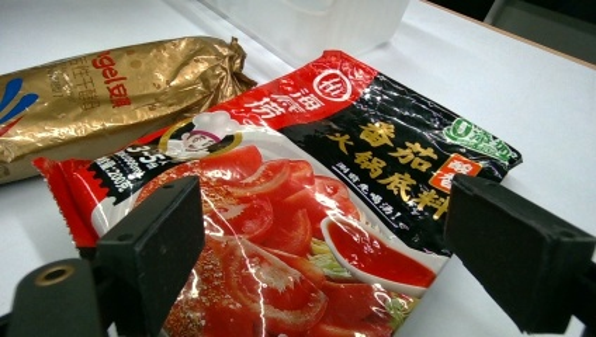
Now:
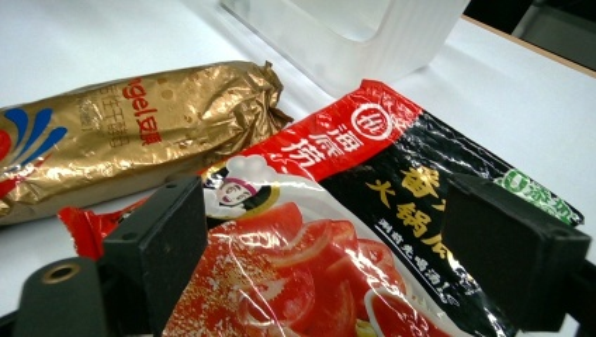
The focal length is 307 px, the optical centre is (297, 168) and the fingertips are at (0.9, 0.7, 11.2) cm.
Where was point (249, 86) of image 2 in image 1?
[214, 54]
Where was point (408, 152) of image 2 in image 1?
[366, 110]
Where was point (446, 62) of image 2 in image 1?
[406, 39]
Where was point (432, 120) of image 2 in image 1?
[387, 80]
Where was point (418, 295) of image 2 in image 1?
[371, 221]
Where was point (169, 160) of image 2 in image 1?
[139, 121]
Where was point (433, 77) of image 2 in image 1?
[394, 52]
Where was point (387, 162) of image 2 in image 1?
[346, 118]
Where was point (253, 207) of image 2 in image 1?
[216, 150]
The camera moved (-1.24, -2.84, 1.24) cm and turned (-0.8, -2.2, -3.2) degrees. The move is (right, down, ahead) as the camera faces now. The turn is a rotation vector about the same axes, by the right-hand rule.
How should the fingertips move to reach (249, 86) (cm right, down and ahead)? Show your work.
Same point in image 1: (214, 54)
Lens distortion: small
With the camera's turn undone = (214, 54) rotated by (0.8, 2.2, 3.2) degrees = (233, 46)
Disparity in y = 46 - 86 = -40 px
Pixels from centre = 46 - 168 = -122 px
Depth = (focal length * move down - pixels from centre * move ahead) / disparity = (307 * (-2.84) - (-122) * 1.24) / (-40) = (-871.88 - (-151.28)) / (-40) = -720.6 / (-40) = 18.0 cm
Right of the camera = (x - centre x) * depth / focal length = (249 - 297) * 18.0 / 307 = -2.8 cm
Down from the camera = (y - centre y) * depth / focal length = (86 - 168) * 18.0 / 307 = -4.8 cm
Offset = (right, down, depth) - fingertips = (-2.8, -4.8, 18.0) - (0.9, 0.7, 11.2) = (-3.7, -5.5, 6.8) cm
Between the fingers? no
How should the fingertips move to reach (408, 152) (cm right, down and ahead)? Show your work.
Same point in image 1: (366, 110)
Lens distortion: small
With the camera's turn undone = (366, 110) rotated by (0.8, 2.2, 3.2) degrees = (382, 109)
Disparity in y = 109 - 152 = -43 px
Pixels from centre = 109 - 168 = -59 px
Depth = (focal length * move down - pixels from centre * move ahead) / disparity = (307 * (-2.84) - (-59) * 1.24) / (-43) = (-871.88 - (-73.16)) / (-43) = -798.72 / (-43) = 18.6 cm
Right of the camera = (x - centre x) * depth / focal length = (408 - 297) * 18.6 / 307 = 6.7 cm
Down from the camera = (y - centre y) * depth / focal length = (152 - 168) * 18.6 / 307 = -1.0 cm
Offset = (right, down, depth) - fingertips = (6.7, -1.0, 18.6) - (0.9, 0.7, 11.2) = (5.8, -1.7, 7.4) cm
Between the fingers? no
